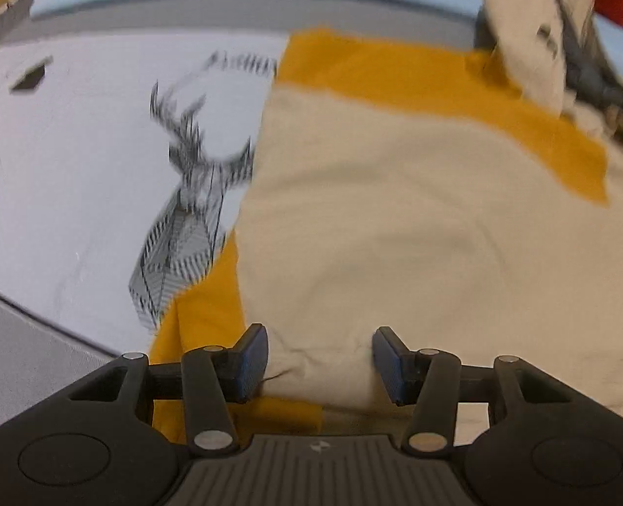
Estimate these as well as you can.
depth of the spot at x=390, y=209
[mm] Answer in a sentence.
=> The spot at x=390, y=209 lies at roughly 199 mm from the camera.
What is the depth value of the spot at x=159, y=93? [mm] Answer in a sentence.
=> Seen from the camera, the spot at x=159, y=93 lies at a depth of 282 mm.
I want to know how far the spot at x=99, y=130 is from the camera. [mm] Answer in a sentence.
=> The depth of the spot at x=99, y=130 is 262 mm.
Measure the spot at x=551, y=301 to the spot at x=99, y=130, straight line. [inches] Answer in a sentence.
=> The segment joining the spot at x=551, y=301 and the spot at x=99, y=130 has a length of 14.2 in.
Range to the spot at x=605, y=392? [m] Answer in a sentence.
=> The depth of the spot at x=605, y=392 is 0.159 m.
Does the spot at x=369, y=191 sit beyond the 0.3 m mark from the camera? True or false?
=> False.
